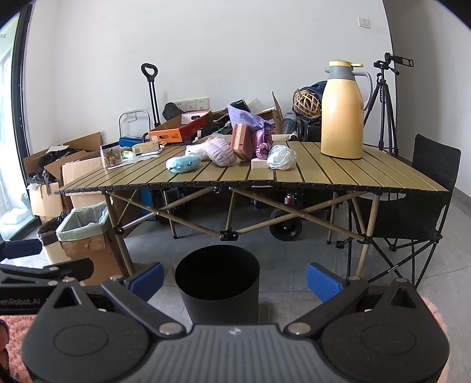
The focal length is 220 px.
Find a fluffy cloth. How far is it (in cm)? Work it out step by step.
Location: (220, 152)
Opposite edges: (210, 159), (229, 145)
Apparent span = √((229 - 210)² + (159 - 145)²) = 24 px
Physical span ≈ 5.9 cm
Distance from the camera = focal length · physical span / apparent span = 220 · 5.9 / 24 = 54.1 cm
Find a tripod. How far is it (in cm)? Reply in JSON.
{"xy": [381, 87], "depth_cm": 92.1}
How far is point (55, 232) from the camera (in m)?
0.715
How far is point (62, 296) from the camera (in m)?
0.061
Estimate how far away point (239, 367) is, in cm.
4.1
